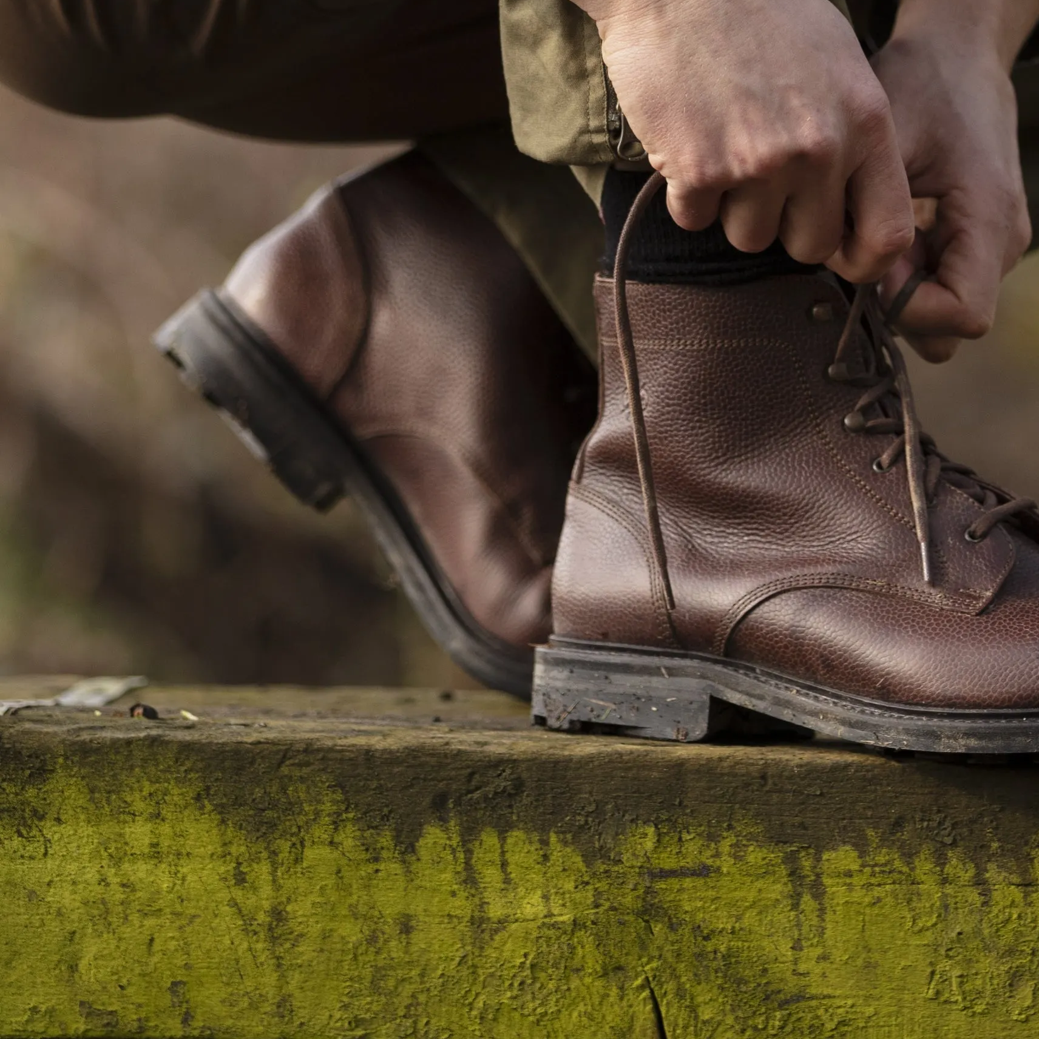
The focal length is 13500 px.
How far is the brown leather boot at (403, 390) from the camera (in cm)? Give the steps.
Opposite edges: (173, 314), (527, 692)
Actual span ≈ 20.6 cm
Span in the image = √((527 - 173)² + (692 - 314)²) = 518 px
Distance = focal length · actual span / span in the image = 13500 · 20.6 / 518 = 536.9 cm
